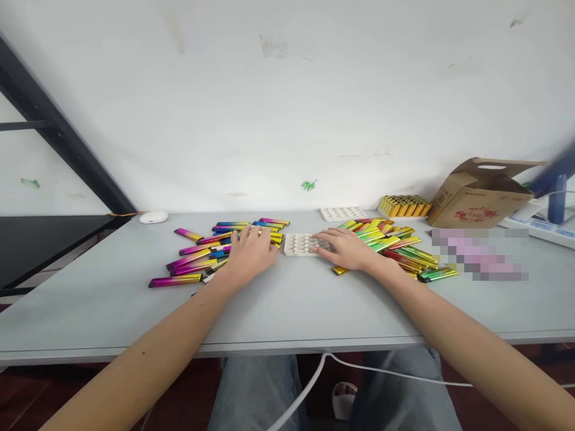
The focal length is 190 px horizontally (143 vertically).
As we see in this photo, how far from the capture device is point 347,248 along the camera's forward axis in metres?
0.336

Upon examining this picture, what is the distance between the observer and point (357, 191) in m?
0.526

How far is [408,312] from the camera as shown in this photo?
259 mm

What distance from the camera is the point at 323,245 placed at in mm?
417

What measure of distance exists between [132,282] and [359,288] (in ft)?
1.284

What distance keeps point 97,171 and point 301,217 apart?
1.686ft

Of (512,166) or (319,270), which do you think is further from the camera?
(512,166)

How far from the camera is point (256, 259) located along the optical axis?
0.319 meters

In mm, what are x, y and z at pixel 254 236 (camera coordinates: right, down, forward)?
(-62, 51, 362)

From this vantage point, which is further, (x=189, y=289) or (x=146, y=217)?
(x=146, y=217)

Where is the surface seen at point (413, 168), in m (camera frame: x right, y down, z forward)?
(0.322, -0.160, 0.471)

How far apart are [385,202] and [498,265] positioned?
0.924ft

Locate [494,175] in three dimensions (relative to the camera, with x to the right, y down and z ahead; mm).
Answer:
(468, -120, 408)

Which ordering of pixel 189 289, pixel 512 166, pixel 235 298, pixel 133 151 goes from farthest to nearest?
pixel 133 151 > pixel 512 166 > pixel 189 289 > pixel 235 298

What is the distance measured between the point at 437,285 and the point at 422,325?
123 millimetres

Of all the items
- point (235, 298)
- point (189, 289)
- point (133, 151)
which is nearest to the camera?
point (235, 298)

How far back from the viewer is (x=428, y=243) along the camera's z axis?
0.433 metres

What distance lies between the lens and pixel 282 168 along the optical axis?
1.648 feet

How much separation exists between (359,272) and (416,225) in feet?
0.885

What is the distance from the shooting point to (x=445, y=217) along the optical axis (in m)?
0.456

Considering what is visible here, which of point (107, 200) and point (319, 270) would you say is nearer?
point (319, 270)

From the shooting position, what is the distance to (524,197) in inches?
14.41

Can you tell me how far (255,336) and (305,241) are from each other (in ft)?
0.760
